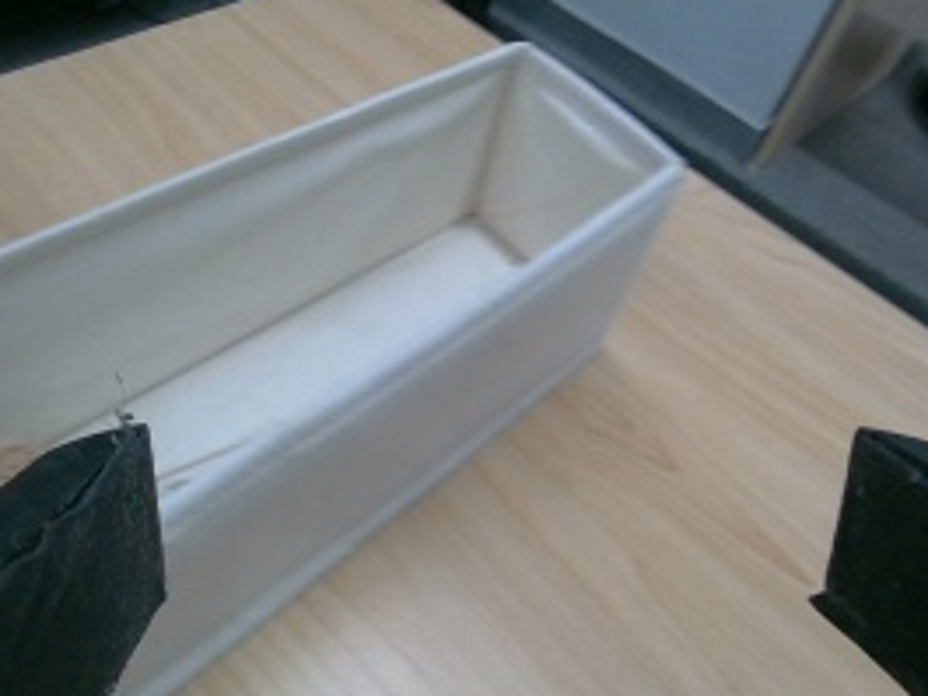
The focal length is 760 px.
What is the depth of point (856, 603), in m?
0.086
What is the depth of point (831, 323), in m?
0.404
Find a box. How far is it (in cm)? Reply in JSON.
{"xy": [327, 306], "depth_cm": 35.0}
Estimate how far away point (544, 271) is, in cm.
25.2
